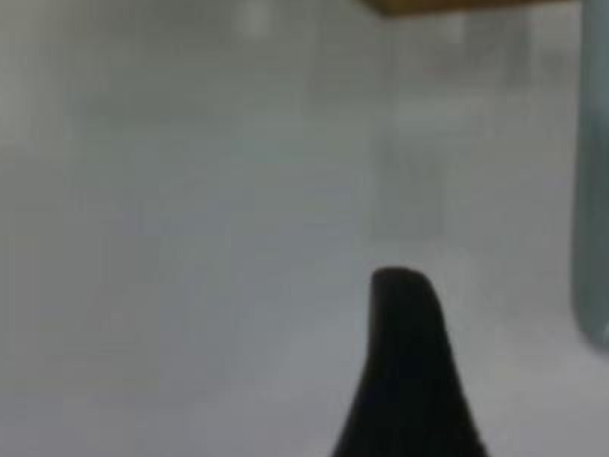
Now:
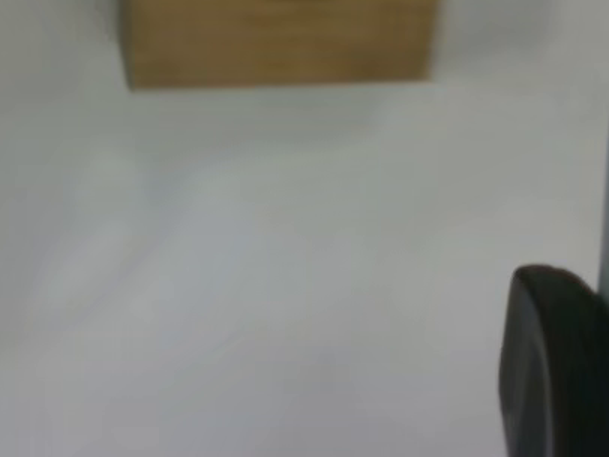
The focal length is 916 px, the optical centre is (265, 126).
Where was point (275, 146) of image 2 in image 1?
[543, 113]
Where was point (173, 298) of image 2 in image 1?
hidden
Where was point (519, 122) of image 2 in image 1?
out of view
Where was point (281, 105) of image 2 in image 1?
[549, 57]
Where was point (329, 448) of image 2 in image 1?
out of view
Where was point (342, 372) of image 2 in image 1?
out of view
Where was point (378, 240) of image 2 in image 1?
out of view
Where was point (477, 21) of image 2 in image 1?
out of view
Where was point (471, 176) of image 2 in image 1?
out of view
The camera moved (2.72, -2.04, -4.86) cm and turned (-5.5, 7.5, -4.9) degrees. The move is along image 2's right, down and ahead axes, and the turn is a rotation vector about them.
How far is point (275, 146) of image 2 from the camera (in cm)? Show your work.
Same point in image 1: (543, 113)
Lens distortion: small
Corrected for the turn = (543, 113) rotated by (5.5, -7.5, 4.9) degrees = (421, 45)
Shift in x = 421 − 275 = 146 px
Pixels from centre = 421 − 265 = 156 px
Depth = (focal length × move right − pixels from centre × move ahead) / shift = (916 × 2.72 − 156 × (-4.86)) / 146 = (2491.52 − (-758.16)) / 146 = 3249.68 / 146 = 22.3 cm
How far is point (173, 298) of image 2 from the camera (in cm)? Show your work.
Same point in image 1: hidden, so can't triangulate
Estimated depth ≈ 23.8 cm
